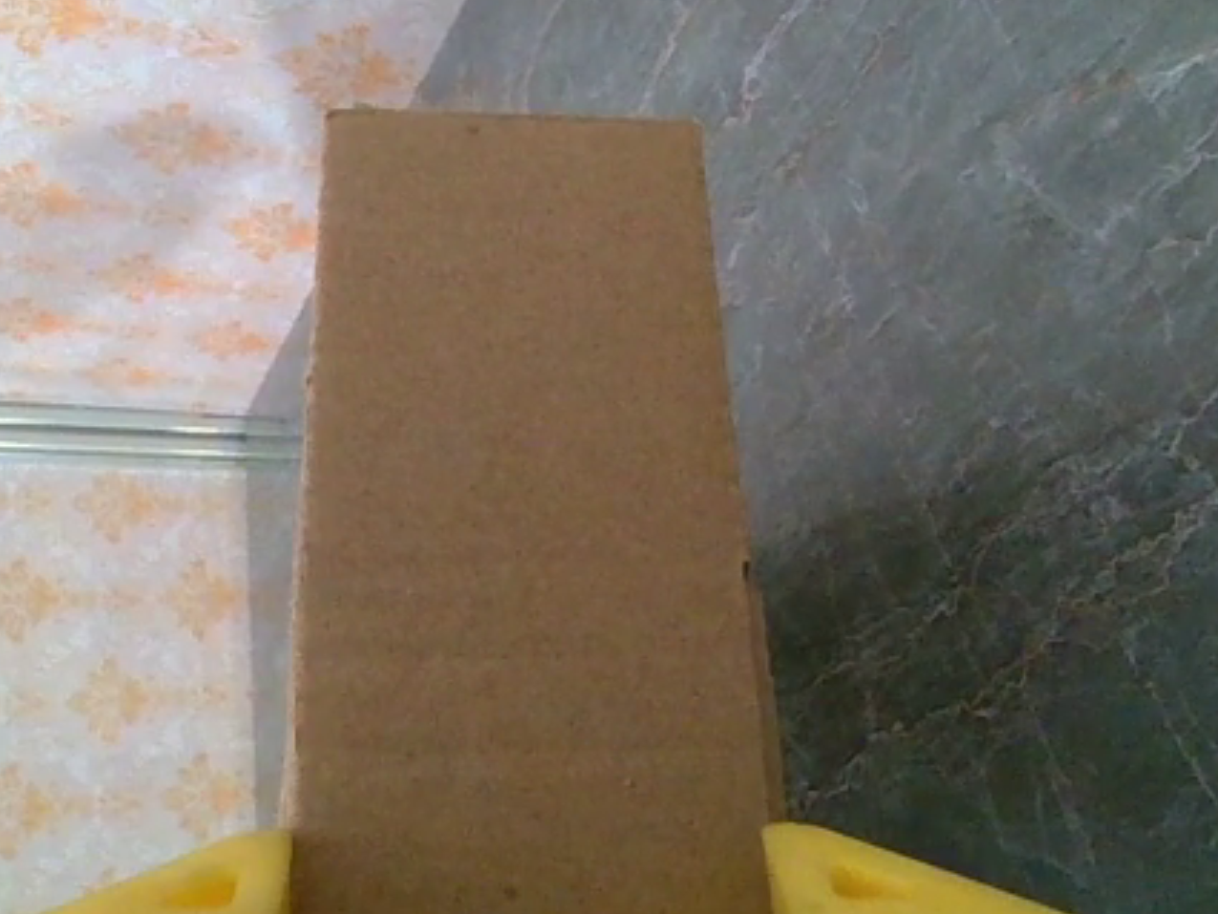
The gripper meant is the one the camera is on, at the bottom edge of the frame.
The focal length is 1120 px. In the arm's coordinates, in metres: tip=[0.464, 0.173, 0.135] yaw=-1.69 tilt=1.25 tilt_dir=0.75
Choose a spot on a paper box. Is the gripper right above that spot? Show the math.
Paper box: pixel (517, 588)
Going straight down, the gripper lands at: (537, 881)
Offset right in the picture ~ 0.000 m
Offset up in the picture ~ 0.024 m
Picture right, in the arm's axes = (cos(yaw), sin(yaw)) = (cos(-1.69), sin(-1.69)) = (-0.119, -0.993)
Picture up, in the arm's axes = (-sin(yaw), cos(yaw)) = (0.993, -0.119)
Move = offset right * picture right + offset up * picture up = 0.000 * (-0.119, -0.993) + 0.024 * (0.993, -0.119) = (0.024, -0.003) m
Target = tip + move = (0.464, 0.173) + (0.024, -0.003) = (0.488, 0.170) m
Length of the move = sqrt(0.024**2 + (-0.003)**2) = 0.024 m
Lined up (within 0.02 m)? 0.024 >= 0.02, so no
